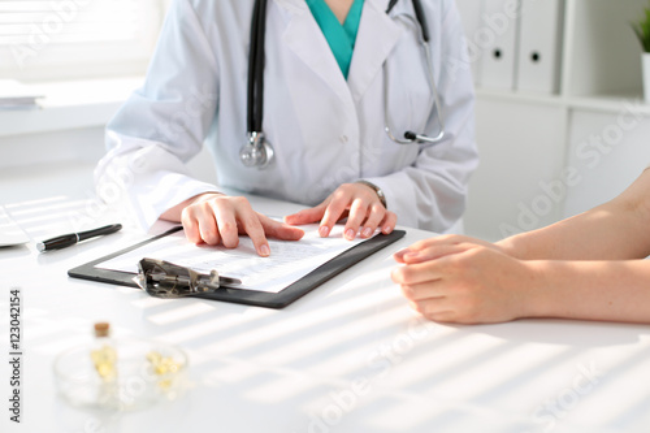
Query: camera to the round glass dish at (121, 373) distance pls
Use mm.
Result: 953 millimeters.
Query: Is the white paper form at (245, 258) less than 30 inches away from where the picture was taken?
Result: No.
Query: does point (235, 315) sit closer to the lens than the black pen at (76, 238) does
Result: Yes.
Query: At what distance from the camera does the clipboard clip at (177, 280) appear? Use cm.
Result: 114.6 centimeters.
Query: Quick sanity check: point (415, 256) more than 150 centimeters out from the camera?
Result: No.
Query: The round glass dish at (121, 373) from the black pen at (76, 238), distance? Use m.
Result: 0.372 meters.
